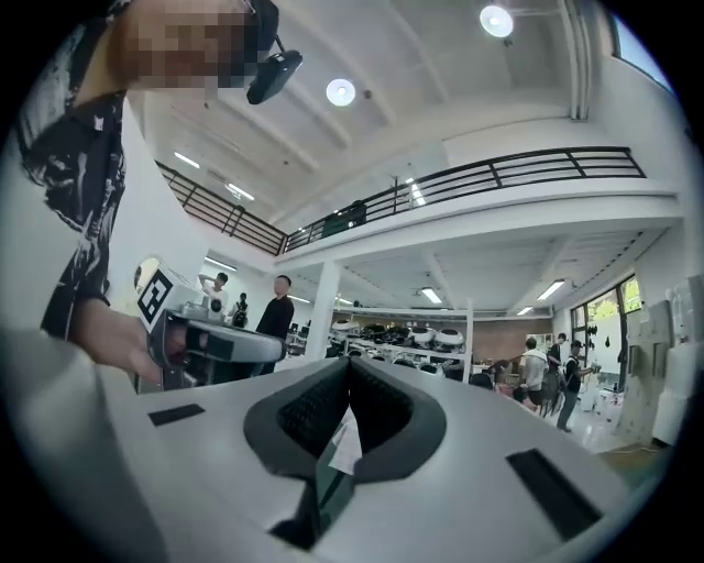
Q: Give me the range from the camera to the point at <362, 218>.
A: around 124.7 inches
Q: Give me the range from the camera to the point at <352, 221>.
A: around 130.2 inches
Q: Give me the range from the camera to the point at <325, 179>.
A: around 184.3 inches
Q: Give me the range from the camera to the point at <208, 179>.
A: around 203.0 inches
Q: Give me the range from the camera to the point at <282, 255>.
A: around 169.7 inches
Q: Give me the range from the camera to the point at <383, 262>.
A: around 130.1 inches
